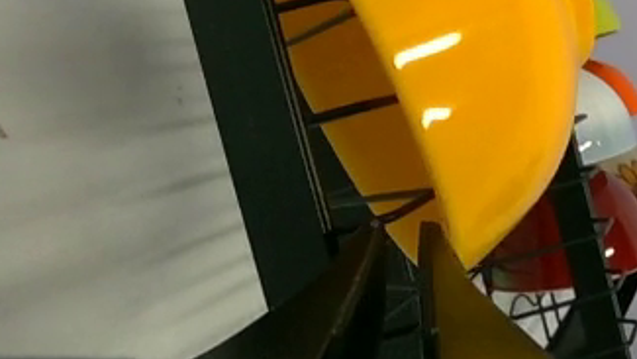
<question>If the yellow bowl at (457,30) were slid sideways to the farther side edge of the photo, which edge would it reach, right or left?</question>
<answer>left</answer>
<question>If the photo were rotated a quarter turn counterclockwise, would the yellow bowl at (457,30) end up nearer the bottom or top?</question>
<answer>top</answer>
